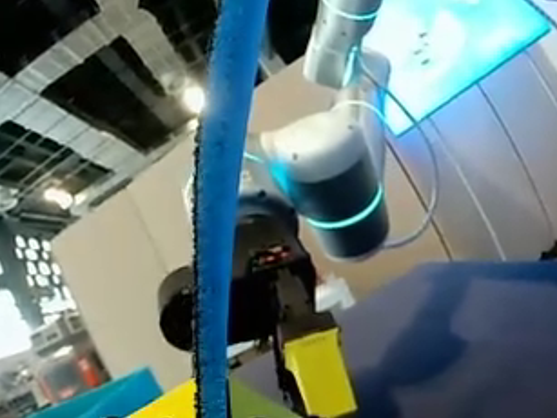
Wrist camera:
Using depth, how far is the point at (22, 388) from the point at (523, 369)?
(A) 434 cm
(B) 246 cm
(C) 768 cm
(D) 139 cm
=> C
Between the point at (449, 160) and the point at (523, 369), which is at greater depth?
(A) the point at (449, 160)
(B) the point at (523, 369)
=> A
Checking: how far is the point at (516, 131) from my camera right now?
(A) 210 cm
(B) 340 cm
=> A
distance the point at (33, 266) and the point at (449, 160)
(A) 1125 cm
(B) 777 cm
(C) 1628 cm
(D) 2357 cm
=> B
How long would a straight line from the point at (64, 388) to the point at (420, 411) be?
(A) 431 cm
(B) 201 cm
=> A
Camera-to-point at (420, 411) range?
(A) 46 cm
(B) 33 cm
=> B
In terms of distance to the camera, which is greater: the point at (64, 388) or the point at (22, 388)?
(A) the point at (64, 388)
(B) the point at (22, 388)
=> B
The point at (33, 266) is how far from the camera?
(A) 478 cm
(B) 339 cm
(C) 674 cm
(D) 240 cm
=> C
